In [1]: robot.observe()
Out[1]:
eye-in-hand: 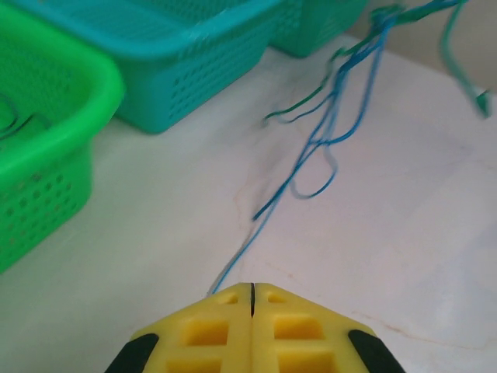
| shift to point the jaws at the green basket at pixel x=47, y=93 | left by 14.5 cm and up by 3.9 cm |
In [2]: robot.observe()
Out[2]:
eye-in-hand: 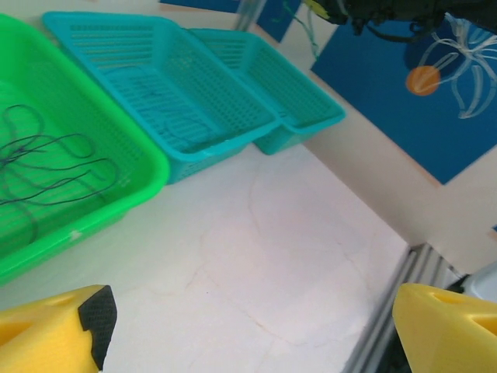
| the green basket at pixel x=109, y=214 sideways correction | left by 14.1 cm |
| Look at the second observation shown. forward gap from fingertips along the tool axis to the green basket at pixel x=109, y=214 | 18.9 cm |
